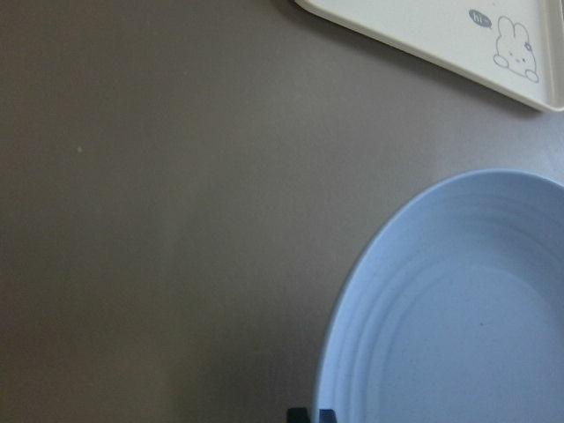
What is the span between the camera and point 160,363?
0.214m

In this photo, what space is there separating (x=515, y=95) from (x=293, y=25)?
22.5cm

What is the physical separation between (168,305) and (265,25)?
0.200 meters

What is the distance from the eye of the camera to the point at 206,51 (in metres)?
0.266

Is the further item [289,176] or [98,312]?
[289,176]

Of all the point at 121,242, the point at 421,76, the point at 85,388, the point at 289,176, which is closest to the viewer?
the point at 85,388

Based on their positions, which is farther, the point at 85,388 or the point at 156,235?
the point at 156,235

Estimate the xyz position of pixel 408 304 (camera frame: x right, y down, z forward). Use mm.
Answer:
(60, 43, 195)

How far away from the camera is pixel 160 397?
8.27 inches

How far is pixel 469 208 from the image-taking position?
20.1 cm

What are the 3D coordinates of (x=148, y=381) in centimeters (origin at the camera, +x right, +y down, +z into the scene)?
(-6.8, 8.6, 20.9)

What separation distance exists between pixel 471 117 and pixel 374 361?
0.257 meters

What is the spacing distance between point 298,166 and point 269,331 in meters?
0.108

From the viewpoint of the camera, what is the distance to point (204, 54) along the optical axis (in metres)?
0.264

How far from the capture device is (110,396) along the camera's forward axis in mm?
201

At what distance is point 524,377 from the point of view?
211 mm

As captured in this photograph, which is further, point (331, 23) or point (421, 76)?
point (421, 76)

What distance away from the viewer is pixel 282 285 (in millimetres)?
251

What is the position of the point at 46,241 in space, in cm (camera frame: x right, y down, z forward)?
(-11.8, 1.4, 20.5)

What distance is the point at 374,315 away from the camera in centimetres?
18.7

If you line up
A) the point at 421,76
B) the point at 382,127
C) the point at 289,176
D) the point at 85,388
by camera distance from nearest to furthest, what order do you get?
1. the point at 85,388
2. the point at 289,176
3. the point at 382,127
4. the point at 421,76

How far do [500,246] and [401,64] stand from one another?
0.606 ft

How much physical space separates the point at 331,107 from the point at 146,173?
140 millimetres
